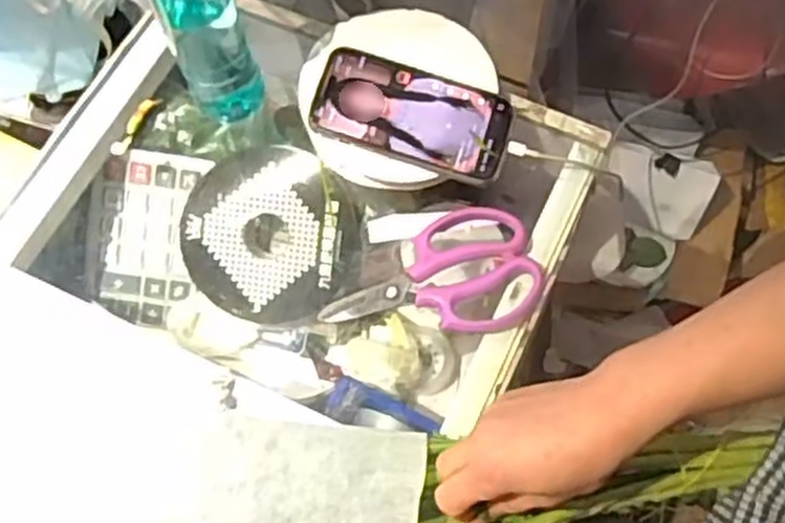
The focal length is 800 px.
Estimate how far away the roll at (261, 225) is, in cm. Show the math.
Opposite edges: (180, 235), (364, 235)
True size across the line of sight: about 15.6 cm
Size in pixels = 364 - 180 = 184 px
Distance from the camera = focal length * true size / size in pixels = 800 * 15.6 / 184 = 67.8 cm
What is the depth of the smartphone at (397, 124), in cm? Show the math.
Opposite edges: (317, 84), (506, 147)
True size across the line of sight: about 14.9 cm
Size in pixels = sqrt((506 - 317)^2 + (147 - 84)^2) = 199 px
Distance from the camera = focal length * true size / size in pixels = 800 * 14.9 / 199 = 59.9 cm
